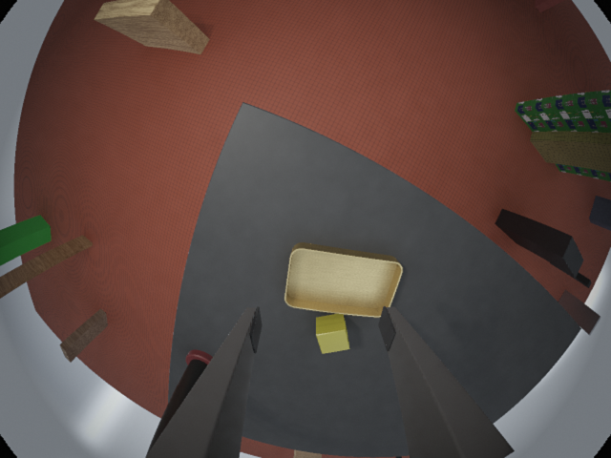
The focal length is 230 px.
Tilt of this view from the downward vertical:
17°
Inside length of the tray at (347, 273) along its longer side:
18.1 centimeters
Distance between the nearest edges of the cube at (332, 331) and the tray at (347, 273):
1.5 centimeters
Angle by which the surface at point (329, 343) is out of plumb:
90°
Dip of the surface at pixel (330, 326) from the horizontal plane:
90°
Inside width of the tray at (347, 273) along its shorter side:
10.7 centimeters
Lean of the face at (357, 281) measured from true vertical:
90°
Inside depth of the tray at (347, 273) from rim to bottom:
2.5 centimeters
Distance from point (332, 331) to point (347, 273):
10.5 centimeters
